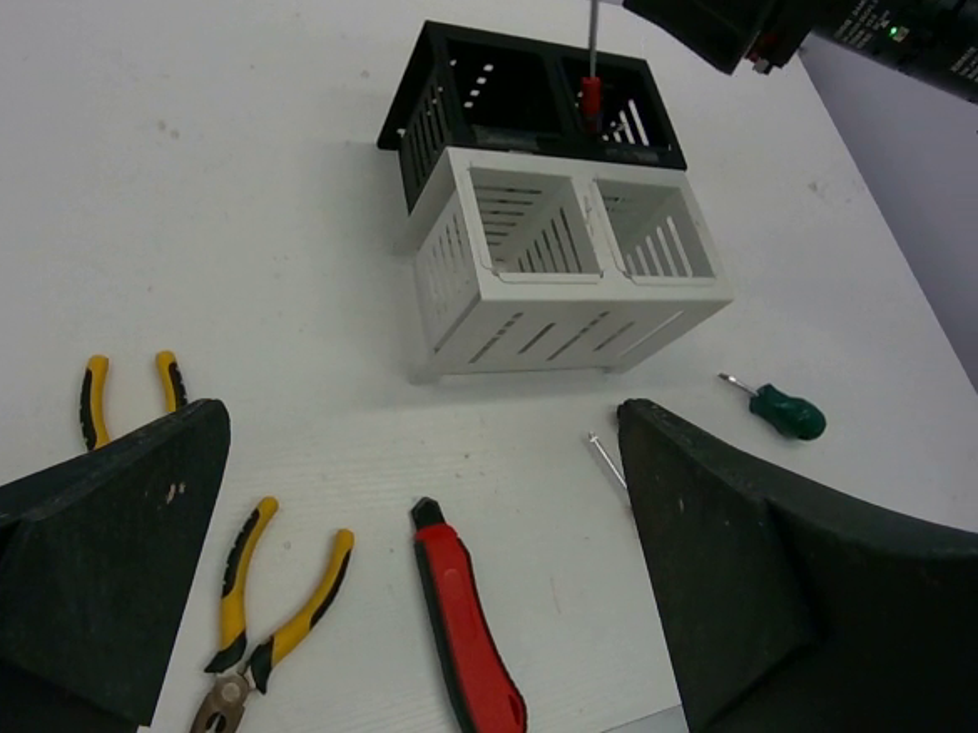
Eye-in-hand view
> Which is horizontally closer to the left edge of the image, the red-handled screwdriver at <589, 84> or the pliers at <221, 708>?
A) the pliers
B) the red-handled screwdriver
A) the pliers
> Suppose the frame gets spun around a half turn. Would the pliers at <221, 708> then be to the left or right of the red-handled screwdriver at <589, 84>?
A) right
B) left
A) right
